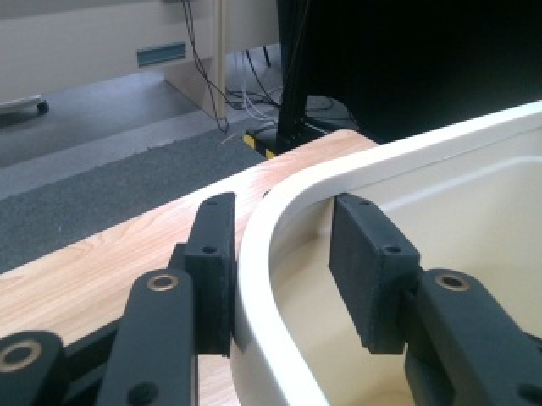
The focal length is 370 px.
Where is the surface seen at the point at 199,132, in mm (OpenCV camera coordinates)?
(-341, -331, 1712)

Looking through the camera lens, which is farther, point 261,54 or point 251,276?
point 261,54

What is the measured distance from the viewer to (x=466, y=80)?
46.79 inches

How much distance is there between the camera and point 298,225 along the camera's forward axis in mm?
102

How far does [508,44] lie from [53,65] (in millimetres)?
1411

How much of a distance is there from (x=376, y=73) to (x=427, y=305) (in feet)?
4.979

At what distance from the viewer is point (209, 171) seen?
150.9cm

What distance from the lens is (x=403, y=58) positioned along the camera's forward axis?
4.344ft

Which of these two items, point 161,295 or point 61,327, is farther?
point 61,327

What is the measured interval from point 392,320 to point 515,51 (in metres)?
1.247

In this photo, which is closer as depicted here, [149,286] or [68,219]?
[149,286]

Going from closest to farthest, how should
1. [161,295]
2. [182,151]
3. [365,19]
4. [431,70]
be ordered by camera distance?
[161,295] < [431,70] < [365,19] < [182,151]

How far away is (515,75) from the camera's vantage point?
107.4 centimetres

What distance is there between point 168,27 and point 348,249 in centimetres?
152.5

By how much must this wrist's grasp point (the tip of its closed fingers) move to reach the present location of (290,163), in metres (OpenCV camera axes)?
(0.029, -0.073, 0.498)

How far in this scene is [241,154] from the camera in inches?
63.79

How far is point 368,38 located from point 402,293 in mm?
1512

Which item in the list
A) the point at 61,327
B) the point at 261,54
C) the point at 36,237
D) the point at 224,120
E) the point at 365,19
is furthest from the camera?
the point at 261,54

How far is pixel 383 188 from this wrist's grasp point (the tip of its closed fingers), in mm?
37

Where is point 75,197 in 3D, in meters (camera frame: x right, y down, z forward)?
(-0.726, -0.022, 1.314)

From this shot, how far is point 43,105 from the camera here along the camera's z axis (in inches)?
66.95

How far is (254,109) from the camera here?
1.913 metres

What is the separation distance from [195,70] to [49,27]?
68.1cm

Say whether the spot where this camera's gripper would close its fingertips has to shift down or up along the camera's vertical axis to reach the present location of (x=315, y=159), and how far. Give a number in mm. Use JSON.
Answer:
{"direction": "up", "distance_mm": 80}

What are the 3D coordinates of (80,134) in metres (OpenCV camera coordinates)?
(-0.864, -0.311, 1.607)

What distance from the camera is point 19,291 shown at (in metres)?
0.385

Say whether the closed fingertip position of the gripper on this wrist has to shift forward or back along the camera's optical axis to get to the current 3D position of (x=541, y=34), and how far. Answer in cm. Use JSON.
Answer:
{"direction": "forward", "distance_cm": 87.6}
